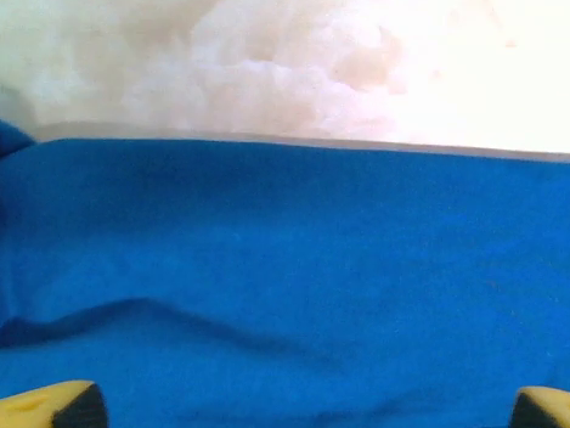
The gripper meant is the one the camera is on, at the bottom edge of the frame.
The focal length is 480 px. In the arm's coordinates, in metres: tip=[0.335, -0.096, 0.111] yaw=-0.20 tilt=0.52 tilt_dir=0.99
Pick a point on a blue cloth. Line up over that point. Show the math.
Blue cloth: pixel (309, 330)
Where the gripper would land: (255, 327)
Error right in the image ≈ 0.022 m
Error up in the image ≈ -0.002 m
Image right, in the arm's axes = (cos(yaw), sin(yaw)) = (cos(-0.20), sin(-0.20)) = (0.980, -0.199)
Image up, in the arm's axes = (-sin(yaw), cos(yaw)) = (0.199, 0.980)
Move = error right × image right + error up × image up = 0.022 × (0.980, -0.199) + (-0.002) × (0.199, 0.980) = (0.021, -0.006) m
Goal = tip + move = (0.335, -0.096) + (0.021, -0.006) = (0.356, -0.102) m
Length of the move = √(0.021² + (-0.006)²) = 0.022 m
Already lined up (within 0.02 m)? 0.022 ≥ 0.02, so no
